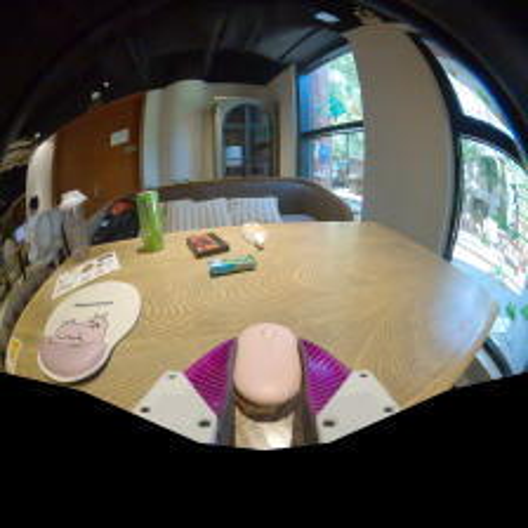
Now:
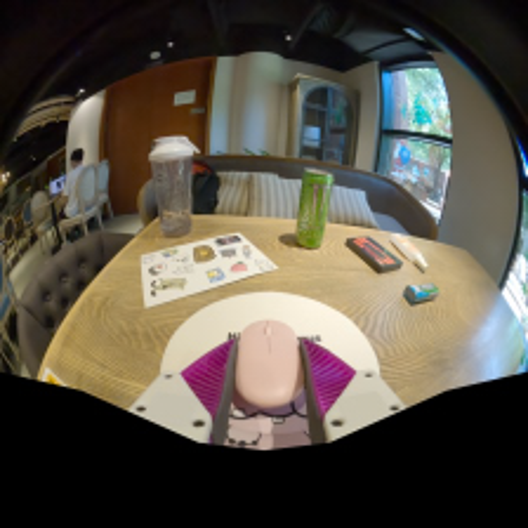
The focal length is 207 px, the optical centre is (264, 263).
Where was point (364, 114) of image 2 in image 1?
[283, 123]
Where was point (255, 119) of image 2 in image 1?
[182, 148]
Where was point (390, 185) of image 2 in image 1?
[301, 184]
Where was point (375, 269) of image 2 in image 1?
[195, 256]
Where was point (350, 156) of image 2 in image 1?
[273, 167]
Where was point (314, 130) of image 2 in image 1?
[236, 149]
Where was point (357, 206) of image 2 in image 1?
[262, 212]
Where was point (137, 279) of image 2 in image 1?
[54, 287]
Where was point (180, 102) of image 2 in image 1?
[116, 142]
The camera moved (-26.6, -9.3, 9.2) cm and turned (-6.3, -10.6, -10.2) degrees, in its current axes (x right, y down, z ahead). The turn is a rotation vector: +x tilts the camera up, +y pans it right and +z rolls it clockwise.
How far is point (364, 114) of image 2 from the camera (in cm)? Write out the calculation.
In image 1: (283, 123)
Lens distortion: too large to triangulate
Estimated depth ≈ 177.6 cm
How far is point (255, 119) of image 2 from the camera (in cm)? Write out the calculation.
In image 1: (182, 148)
Lens distortion: too large to triangulate
Estimated depth ≈ 220.3 cm
